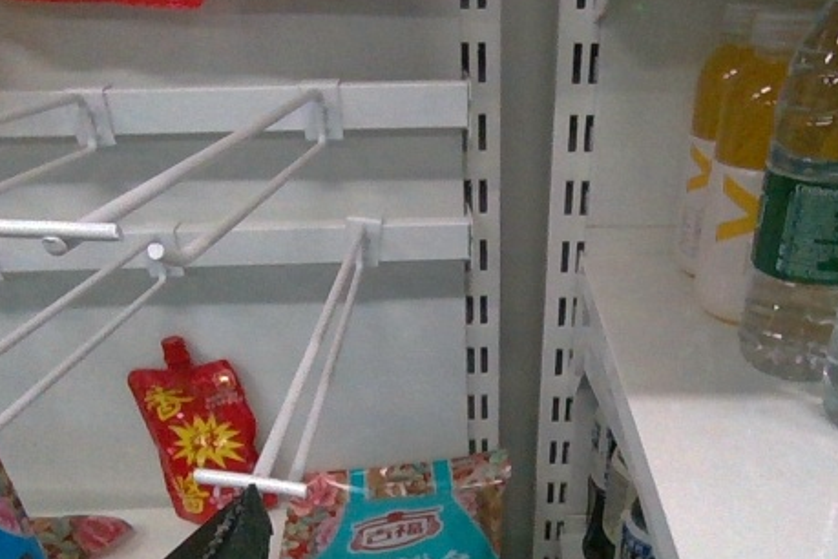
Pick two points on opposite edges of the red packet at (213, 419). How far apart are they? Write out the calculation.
Physical span: about 8.7 cm
Edges: (154, 441), (250, 406)
Span in pixels = sqrt((250 - 154)^2 + (441 - 406)^2) = 102 px
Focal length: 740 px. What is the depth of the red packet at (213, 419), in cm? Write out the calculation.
Depth = focal length * physical span / span in pixels = 740 * 8.7 / 102 = 63.1 cm
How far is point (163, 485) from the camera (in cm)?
66.1
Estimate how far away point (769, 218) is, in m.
0.385
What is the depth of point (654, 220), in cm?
57.1
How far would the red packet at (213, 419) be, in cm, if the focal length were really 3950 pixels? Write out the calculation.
Depth = focal length * physical span / span in pixels = 3950 * 8.7 / 102 = 336.9 cm
